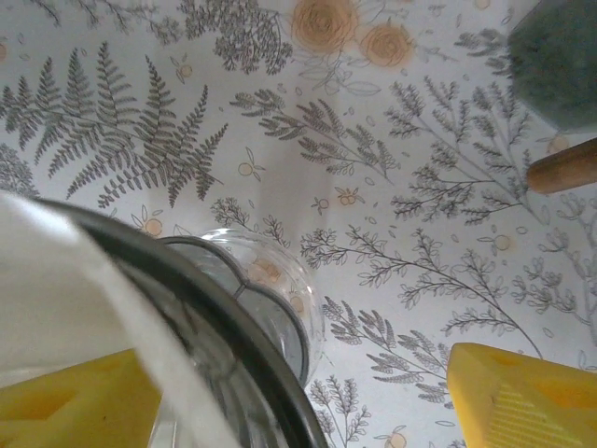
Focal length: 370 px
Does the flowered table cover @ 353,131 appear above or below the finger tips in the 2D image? above
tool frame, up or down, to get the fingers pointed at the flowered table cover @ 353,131 up
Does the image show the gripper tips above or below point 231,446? above
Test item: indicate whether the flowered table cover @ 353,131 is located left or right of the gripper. right
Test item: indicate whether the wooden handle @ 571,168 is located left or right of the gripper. right
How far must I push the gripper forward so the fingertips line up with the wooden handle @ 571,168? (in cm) roughly 9.6 cm
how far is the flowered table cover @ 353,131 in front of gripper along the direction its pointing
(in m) roughly 0.155 m
